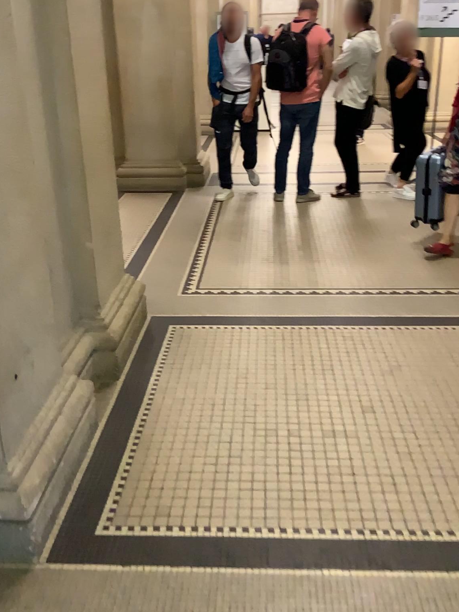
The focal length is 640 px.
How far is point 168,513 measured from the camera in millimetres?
2116

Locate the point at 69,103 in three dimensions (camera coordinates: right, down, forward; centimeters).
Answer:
(-65, -82, 256)

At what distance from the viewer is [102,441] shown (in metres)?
2.50

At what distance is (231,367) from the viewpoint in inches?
119

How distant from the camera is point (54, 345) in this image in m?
2.37

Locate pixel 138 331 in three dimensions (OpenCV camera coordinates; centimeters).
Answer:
(-48, 13, 337)

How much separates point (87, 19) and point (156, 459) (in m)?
1.81

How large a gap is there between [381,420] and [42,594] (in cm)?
140

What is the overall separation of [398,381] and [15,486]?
1.70 m

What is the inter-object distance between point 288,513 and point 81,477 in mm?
744

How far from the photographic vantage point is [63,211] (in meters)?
2.66

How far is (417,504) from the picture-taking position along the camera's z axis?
2125mm

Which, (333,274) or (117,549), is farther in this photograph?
(333,274)

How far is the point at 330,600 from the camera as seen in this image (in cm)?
179

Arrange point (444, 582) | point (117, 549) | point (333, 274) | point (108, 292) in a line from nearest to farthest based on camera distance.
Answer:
1. point (444, 582)
2. point (117, 549)
3. point (108, 292)
4. point (333, 274)

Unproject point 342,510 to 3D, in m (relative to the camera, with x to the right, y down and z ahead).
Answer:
(0.37, 0.67, 2.11)

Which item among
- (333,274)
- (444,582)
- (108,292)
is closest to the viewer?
(444,582)

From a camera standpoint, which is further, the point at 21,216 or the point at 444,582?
the point at 21,216

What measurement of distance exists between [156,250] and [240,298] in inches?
40.3

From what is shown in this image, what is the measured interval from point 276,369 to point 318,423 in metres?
0.47

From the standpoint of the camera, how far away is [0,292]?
1.83 m

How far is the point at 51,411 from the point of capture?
2.20 meters
